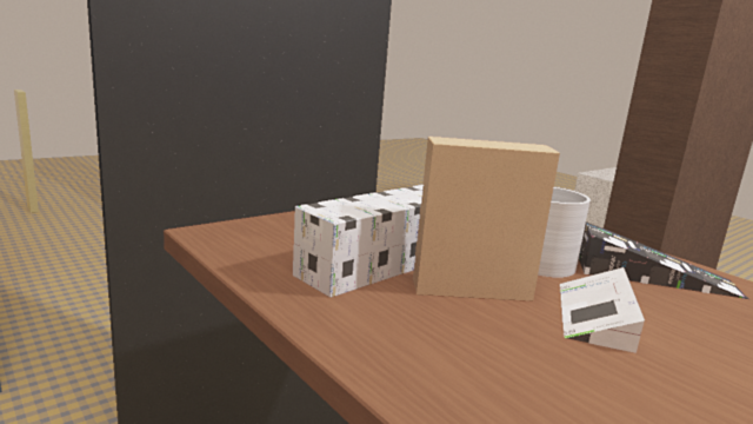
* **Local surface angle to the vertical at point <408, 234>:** 0 degrees
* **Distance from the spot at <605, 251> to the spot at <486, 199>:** 21.7 centimeters
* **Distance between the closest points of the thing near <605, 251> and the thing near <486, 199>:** 10.7 centimeters
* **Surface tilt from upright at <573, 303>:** 62 degrees
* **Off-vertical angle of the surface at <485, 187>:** 0 degrees
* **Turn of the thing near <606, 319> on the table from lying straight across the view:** 73 degrees
